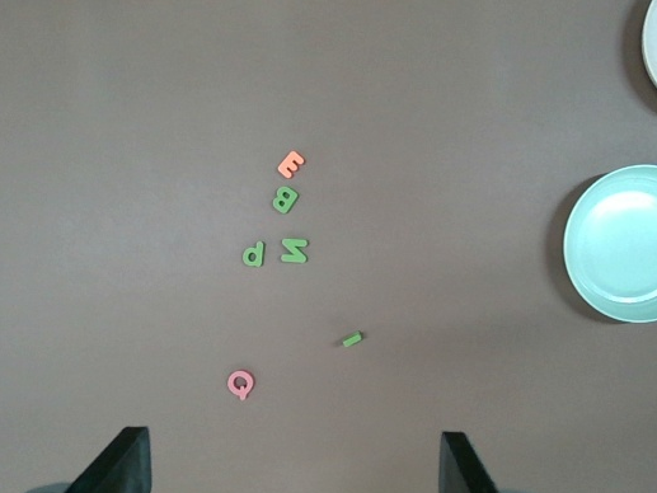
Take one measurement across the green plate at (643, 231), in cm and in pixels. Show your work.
True size ≈ 19.7 cm
Edges: (642, 165), (642, 322)
Apparent size = 322 − 165 = 157 px
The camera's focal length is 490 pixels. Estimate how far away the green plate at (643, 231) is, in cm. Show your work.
Distance = focal length × true size ÷ apparent size = 490 × 19.7 ÷ 157 = 61.5 cm
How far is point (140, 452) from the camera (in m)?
0.144
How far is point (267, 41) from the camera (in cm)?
63.0
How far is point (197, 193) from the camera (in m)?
0.639
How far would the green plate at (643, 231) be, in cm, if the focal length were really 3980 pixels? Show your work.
Distance = focal length × true size ÷ apparent size = 3980 × 19.7 ÷ 157 = 499.4 cm
